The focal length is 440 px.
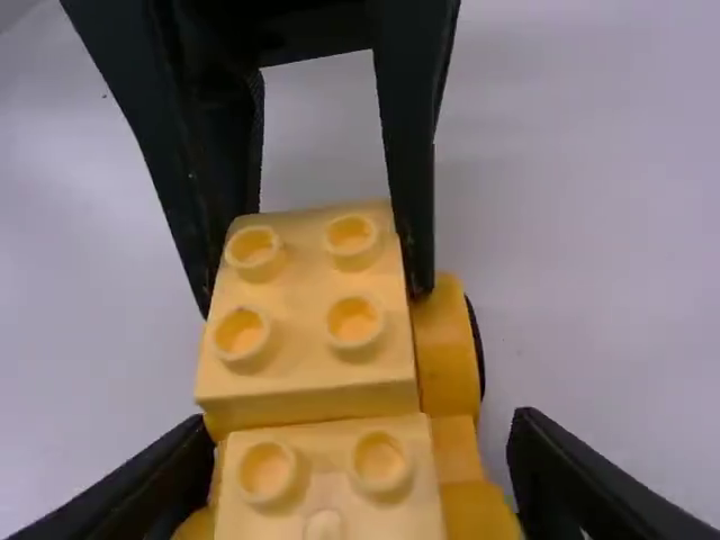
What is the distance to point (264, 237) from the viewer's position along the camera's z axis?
77mm

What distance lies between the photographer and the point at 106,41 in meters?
0.069

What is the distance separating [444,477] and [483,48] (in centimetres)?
21.1

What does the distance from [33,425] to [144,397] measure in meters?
0.031

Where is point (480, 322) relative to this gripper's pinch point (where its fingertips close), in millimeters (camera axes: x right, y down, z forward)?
(32, -22, 25)

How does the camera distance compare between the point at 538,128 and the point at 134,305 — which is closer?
the point at 134,305

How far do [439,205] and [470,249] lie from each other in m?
0.022

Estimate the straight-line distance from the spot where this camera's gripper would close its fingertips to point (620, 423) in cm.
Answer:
5.8

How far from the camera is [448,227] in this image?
0.471 feet

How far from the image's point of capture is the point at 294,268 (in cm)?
7.5

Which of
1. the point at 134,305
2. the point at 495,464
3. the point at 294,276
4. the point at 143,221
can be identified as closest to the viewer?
the point at 294,276

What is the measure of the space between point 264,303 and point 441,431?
3.8 cm

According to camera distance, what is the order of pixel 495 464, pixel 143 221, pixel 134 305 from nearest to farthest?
pixel 495 464, pixel 134 305, pixel 143 221

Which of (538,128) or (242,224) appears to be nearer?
(242,224)

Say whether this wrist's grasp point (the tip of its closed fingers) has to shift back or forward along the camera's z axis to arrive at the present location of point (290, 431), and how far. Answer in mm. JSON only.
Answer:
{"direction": "back", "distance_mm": 30}

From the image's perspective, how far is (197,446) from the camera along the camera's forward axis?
0.085m

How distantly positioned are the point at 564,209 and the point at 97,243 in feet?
0.538

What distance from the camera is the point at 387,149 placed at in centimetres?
7.2

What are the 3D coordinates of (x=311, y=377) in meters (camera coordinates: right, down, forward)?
(-0.007, 0.015, 0.064)

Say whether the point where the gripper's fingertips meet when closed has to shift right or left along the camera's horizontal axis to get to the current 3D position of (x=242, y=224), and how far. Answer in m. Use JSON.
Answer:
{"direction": "left", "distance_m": 0.023}

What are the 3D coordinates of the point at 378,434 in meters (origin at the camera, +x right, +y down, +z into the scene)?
(0.002, 0.022, 0.062)

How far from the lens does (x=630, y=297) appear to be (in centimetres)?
11.9

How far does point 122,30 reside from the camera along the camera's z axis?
0.223 feet

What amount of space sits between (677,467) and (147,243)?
0.543 ft

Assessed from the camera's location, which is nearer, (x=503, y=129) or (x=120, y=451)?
(x=120, y=451)

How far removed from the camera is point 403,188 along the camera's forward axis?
2.89 inches

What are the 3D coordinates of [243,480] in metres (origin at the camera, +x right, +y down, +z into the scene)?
(-0.016, 0.028, 0.061)
